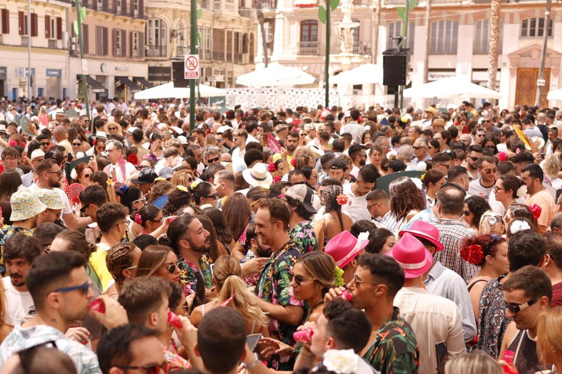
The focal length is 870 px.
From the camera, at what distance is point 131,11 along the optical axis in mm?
58244

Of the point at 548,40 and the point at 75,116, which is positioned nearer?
the point at 75,116

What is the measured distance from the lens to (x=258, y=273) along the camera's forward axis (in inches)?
240

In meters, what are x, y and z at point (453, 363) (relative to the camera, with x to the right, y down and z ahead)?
(0.67, 0.69, 3.43)

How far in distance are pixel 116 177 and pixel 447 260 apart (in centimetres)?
512

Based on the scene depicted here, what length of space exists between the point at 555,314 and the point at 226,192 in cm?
505

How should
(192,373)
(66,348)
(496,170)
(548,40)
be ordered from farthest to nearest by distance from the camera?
(548,40), (496,170), (66,348), (192,373)

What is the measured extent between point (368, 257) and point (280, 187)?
360cm

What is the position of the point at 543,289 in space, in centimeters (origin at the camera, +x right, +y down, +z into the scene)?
(136, 54, 460)

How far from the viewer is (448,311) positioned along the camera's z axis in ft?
15.4

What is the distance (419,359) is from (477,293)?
46.6 inches

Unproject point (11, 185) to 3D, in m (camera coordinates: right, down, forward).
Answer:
(-2.34, -0.01, 7.41)

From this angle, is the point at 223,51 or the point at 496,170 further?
the point at 223,51

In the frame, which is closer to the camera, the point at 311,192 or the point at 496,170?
the point at 311,192

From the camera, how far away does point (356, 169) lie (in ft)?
38.2

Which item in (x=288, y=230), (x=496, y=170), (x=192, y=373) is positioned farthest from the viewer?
(x=496, y=170)

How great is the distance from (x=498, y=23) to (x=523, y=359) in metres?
41.5

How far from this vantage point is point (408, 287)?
192 inches

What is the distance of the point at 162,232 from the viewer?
21.7 feet

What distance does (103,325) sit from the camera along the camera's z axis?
4498mm

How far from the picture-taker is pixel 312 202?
783cm

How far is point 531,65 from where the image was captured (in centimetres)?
5252

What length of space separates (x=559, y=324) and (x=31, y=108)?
29.2 meters
